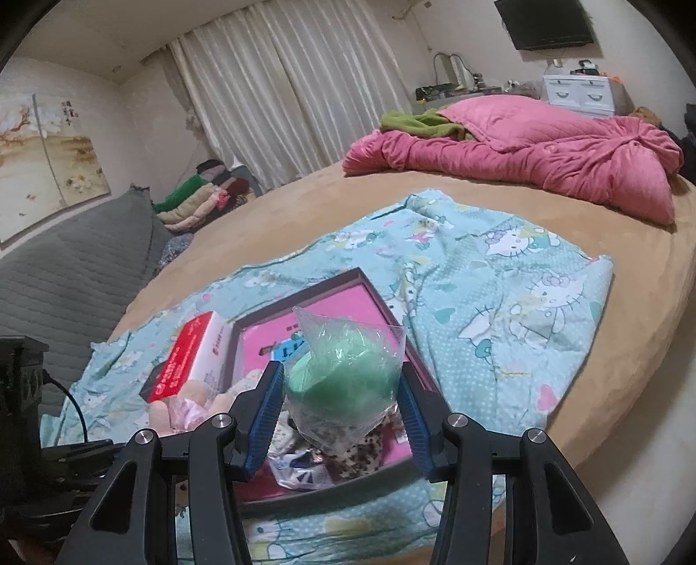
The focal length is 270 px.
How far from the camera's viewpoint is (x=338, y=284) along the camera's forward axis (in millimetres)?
436

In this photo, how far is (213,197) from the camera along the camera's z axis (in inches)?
70.10

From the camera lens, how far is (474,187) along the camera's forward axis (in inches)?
24.68

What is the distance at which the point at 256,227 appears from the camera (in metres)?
1.054

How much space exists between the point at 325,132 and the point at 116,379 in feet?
9.385

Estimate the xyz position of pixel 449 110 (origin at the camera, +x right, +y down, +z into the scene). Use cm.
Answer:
(42.9, -73.3, 94.4)

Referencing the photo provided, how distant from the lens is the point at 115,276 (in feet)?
3.208

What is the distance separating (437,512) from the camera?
0.149 meters

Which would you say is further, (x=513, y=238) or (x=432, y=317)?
(x=513, y=238)

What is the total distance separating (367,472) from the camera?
17.4 centimetres

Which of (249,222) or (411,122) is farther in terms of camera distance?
(249,222)

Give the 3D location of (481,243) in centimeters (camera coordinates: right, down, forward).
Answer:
(21.0, -6.3, 39.7)

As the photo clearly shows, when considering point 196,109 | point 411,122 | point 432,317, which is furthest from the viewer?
point 196,109

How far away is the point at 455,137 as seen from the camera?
84.2cm

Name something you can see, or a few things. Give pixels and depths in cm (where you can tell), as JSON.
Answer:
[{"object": "bear", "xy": [183, 410], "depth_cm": 16.0}, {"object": "clear plastic bag", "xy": [348, 361]}]

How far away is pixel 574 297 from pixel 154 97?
3.496m

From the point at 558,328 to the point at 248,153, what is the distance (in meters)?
2.948

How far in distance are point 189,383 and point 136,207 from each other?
1.890 meters
